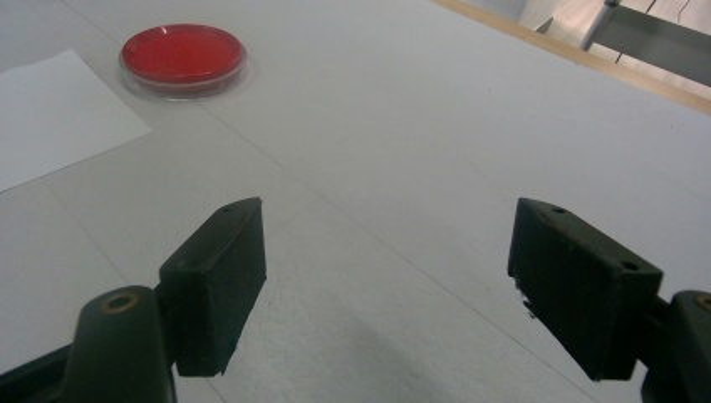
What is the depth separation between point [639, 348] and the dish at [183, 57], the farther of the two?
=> My estimate is 17.2 centimetres.
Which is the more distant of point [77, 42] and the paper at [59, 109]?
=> Point [77, 42] is further away.
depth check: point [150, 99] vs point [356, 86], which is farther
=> My answer is point [356, 86].
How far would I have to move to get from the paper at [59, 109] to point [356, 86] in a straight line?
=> approx 18.4 centimetres
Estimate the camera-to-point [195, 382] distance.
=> Estimated at 12.7 centimetres.
